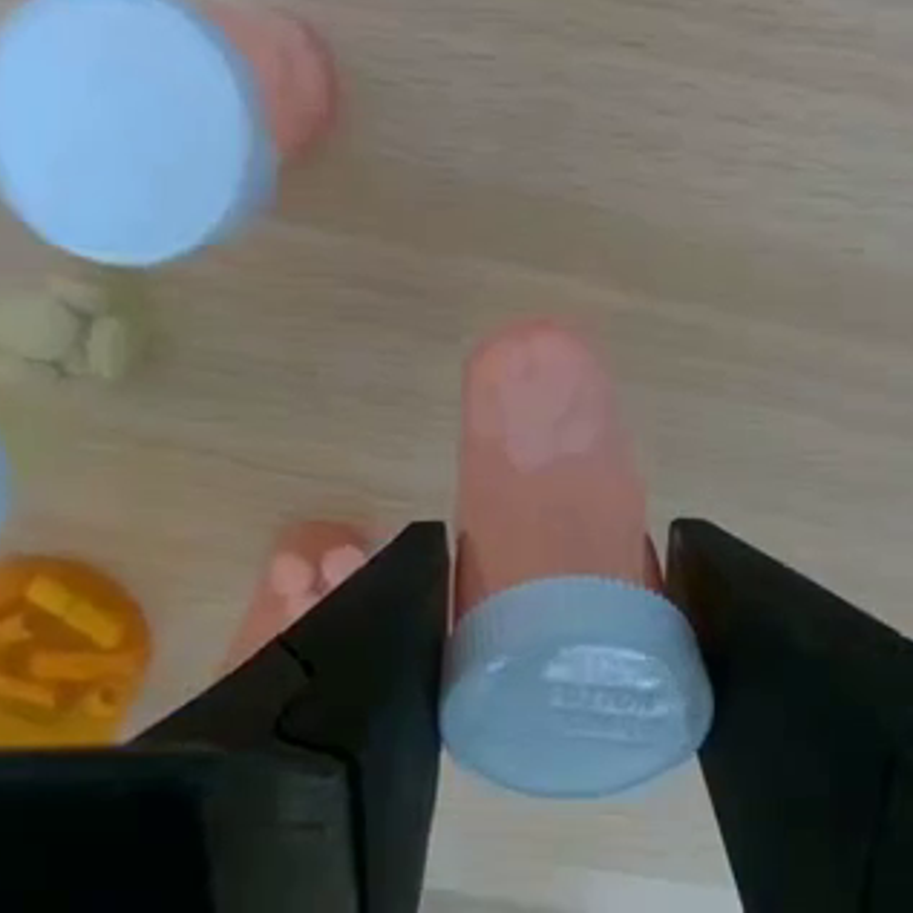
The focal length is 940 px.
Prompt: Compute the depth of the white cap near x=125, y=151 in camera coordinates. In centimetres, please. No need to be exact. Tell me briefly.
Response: Along the camera's viewing axis, the white cap near x=125, y=151 is 9cm out.

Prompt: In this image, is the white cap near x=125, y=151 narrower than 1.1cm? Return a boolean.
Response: false

